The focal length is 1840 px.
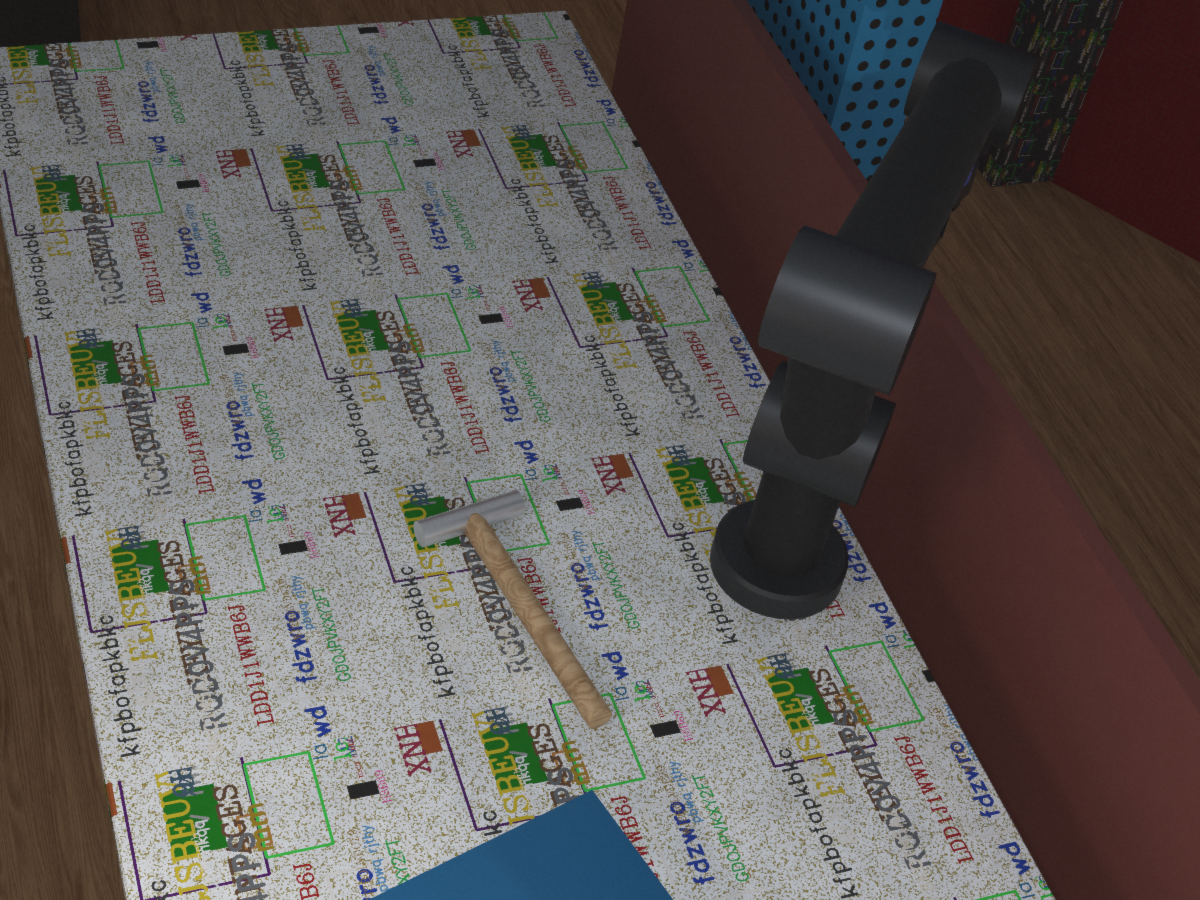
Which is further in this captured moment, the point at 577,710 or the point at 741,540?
the point at 741,540

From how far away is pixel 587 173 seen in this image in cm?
224.4

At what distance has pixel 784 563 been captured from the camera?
177.2cm

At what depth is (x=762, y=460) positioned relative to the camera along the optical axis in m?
1.68

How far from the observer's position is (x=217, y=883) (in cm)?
150.8

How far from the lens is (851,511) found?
209.3 cm

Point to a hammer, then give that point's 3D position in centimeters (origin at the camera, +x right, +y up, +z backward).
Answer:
[517, 592], at (-7.8, -13.5, -173.7)

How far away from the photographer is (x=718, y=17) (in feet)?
7.38

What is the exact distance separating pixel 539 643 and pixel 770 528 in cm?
24.6

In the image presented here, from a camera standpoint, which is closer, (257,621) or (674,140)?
(257,621)

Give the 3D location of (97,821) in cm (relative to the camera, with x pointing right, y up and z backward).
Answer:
(-66.2, -48.9, -241.9)

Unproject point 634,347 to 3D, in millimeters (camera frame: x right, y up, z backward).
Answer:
(38, 114, -2036)

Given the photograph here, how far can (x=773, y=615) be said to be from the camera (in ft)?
5.85

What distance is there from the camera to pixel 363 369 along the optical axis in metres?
1.95

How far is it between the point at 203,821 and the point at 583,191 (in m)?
0.97

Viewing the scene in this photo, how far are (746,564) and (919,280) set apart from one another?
0.45m

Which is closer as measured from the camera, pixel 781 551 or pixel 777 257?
pixel 781 551

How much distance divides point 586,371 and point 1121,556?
137.6 cm
